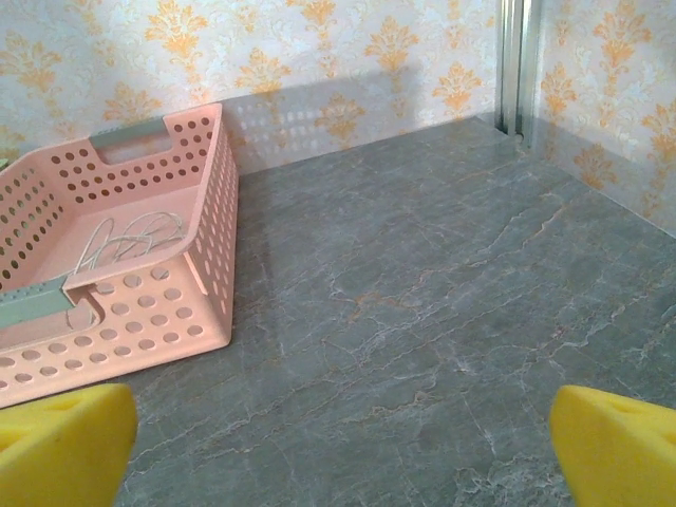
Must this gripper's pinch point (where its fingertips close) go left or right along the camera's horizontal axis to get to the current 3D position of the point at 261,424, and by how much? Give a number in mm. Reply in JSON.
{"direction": "left", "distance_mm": 42}

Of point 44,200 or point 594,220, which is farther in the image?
point 44,200

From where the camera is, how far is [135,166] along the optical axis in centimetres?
45.0

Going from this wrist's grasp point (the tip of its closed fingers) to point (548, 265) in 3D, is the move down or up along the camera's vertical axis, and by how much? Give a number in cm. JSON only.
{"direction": "up", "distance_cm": 2.5}

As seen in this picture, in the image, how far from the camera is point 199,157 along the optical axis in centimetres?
45.8

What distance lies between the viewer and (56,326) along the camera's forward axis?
1.008ft

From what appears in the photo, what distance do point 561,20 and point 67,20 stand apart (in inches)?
18.61

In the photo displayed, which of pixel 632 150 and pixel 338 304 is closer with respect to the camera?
pixel 338 304

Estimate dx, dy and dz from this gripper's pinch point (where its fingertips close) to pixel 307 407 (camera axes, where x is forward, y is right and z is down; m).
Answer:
(0.123, -0.018, 0.047)

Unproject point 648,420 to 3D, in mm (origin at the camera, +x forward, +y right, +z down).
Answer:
(73, 55, 31)

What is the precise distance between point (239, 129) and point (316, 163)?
0.094 m

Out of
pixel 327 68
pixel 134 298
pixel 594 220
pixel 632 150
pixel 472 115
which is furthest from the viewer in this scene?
pixel 472 115

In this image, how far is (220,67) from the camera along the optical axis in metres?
0.427

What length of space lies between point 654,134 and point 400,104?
0.251 metres

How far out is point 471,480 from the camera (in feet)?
0.567

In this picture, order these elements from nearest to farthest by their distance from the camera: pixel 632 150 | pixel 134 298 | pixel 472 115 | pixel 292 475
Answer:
pixel 292 475, pixel 134 298, pixel 632 150, pixel 472 115

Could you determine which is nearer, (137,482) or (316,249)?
(137,482)

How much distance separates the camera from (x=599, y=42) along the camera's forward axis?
36.6cm

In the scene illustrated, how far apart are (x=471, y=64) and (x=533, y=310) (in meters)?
0.345

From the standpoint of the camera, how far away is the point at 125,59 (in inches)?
16.03

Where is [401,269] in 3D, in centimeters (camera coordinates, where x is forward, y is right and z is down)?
(29.1, 4.2, 1.4)

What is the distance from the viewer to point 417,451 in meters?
0.187

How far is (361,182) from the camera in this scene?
0.412m

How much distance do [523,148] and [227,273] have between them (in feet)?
1.015

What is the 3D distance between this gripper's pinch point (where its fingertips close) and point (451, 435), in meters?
0.120

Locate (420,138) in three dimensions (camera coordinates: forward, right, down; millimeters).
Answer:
(475, 91, -128)

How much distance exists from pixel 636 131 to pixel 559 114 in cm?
10.4
